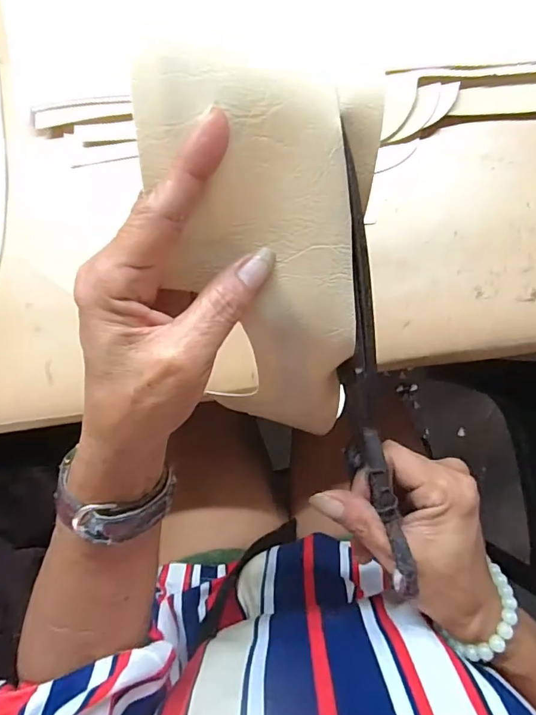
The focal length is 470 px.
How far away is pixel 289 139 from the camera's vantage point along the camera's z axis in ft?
0.55

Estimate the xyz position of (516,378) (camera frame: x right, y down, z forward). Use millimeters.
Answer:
(355, 29, 676)

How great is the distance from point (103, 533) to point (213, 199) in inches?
6.04

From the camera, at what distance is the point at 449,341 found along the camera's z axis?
30.8cm

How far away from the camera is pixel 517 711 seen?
8.57 inches

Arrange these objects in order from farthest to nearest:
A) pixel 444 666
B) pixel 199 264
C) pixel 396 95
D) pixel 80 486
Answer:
pixel 396 95 → pixel 444 666 → pixel 80 486 → pixel 199 264

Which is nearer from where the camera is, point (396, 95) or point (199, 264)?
point (199, 264)

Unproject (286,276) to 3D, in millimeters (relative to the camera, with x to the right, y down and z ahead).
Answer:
(8, -33, 192)

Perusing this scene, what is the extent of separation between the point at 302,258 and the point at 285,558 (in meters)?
0.32

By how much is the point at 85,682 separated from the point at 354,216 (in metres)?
0.26

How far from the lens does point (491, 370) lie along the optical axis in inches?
27.97

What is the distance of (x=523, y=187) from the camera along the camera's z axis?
308mm

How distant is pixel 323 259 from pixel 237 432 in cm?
32.9

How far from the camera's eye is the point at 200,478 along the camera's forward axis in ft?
1.58

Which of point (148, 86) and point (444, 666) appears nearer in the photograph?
point (148, 86)

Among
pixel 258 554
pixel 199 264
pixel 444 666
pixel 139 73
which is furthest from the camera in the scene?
pixel 258 554

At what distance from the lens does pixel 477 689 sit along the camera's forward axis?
223 millimetres

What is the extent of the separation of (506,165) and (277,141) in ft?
0.72

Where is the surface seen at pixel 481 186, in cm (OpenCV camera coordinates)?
(14.3, -11.5, 31.2)

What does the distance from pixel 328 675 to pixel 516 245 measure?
0.898 feet

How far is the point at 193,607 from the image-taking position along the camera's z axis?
417 mm

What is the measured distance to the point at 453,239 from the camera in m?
0.31

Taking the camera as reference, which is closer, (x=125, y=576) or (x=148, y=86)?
(x=148, y=86)
